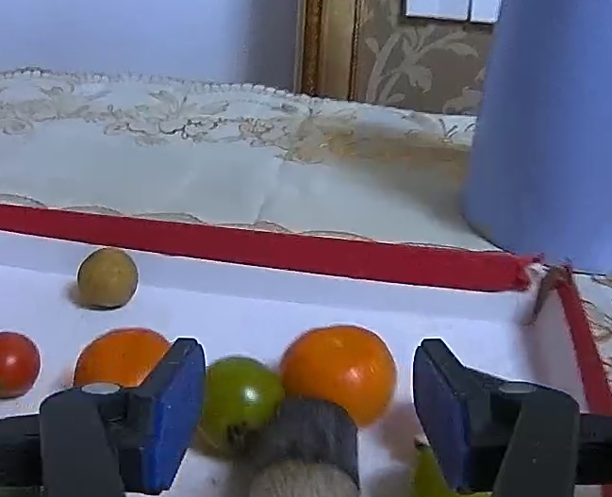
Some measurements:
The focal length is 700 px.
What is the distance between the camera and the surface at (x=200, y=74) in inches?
~39.3 inches.
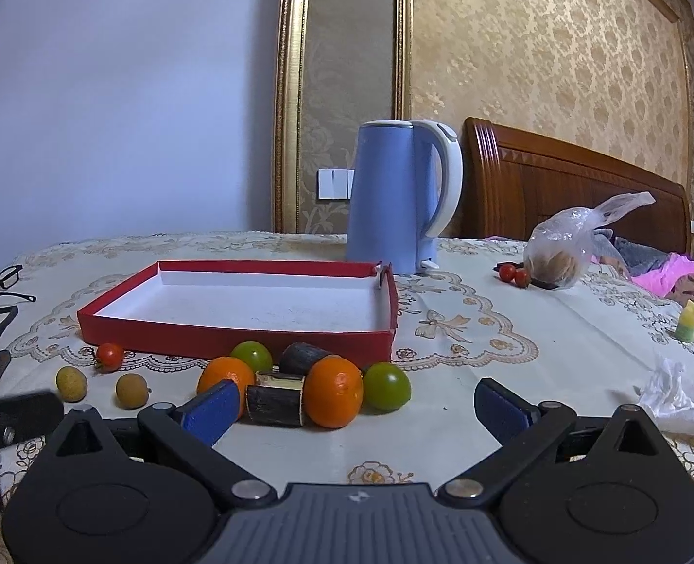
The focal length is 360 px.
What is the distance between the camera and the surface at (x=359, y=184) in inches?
~21.4 inches.
